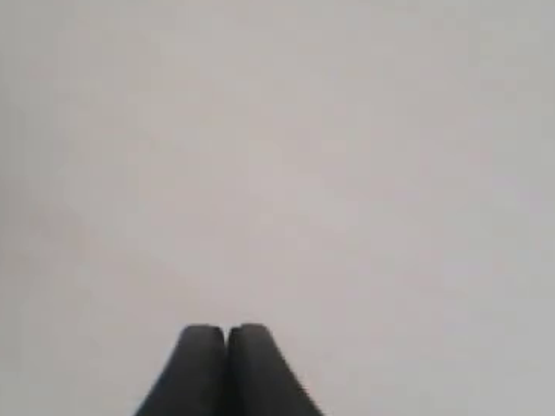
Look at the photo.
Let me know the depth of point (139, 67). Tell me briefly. It's roughly 18.0 cm from the lens.
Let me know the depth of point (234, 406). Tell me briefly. It's roughly 9.5 cm from the lens.
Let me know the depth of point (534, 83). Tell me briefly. It's roughly 18.5 cm from the lens.
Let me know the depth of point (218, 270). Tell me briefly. It's roughly 17.8 cm from the lens.
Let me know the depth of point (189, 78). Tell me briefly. It's roughly 18.1 cm from the lens.
